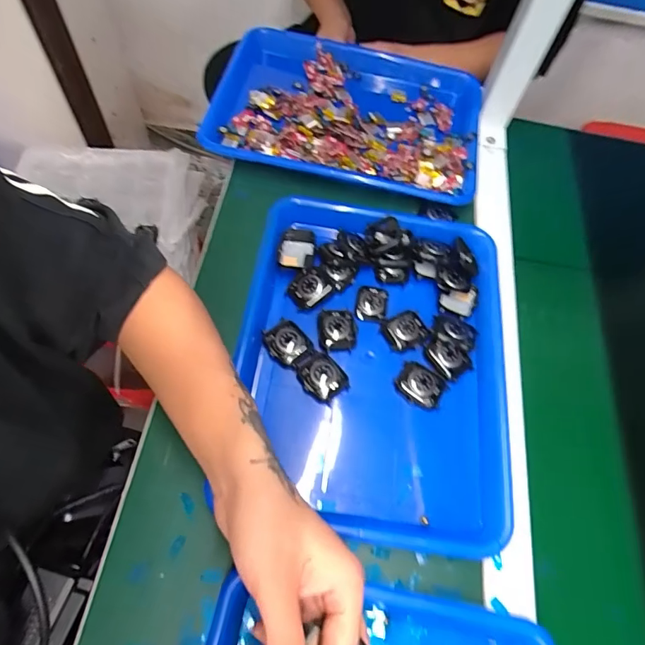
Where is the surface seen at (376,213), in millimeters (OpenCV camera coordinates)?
(59, -118, 493)

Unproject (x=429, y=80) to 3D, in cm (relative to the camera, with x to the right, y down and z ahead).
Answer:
(14.8, -33.1, 62.4)

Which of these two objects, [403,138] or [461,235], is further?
[403,138]

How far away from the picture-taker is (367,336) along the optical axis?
0.450 meters

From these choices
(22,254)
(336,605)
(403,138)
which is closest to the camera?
(336,605)

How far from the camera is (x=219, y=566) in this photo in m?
0.349

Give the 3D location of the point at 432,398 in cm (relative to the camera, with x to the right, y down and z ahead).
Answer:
(10.2, 7.0, 41.6)

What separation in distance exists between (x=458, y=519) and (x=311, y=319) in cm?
22.3

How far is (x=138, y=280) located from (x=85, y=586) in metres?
0.263

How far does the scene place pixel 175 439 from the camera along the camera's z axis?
394 mm

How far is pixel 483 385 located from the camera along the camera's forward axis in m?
0.434

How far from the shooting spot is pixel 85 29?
1.033 metres

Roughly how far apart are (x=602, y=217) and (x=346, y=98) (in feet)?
1.503

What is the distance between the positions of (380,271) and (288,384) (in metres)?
0.155

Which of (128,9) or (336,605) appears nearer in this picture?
(336,605)

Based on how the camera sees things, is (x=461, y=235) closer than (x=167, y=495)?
No

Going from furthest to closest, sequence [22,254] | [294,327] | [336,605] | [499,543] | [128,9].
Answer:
[128,9]
[294,327]
[499,543]
[22,254]
[336,605]

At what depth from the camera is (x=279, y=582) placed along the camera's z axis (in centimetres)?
24.2

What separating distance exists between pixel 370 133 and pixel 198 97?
3.056 ft

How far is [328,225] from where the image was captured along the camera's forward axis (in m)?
0.504

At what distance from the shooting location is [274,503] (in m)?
0.259

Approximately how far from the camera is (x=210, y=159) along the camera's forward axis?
146.9cm

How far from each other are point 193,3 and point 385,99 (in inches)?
32.80
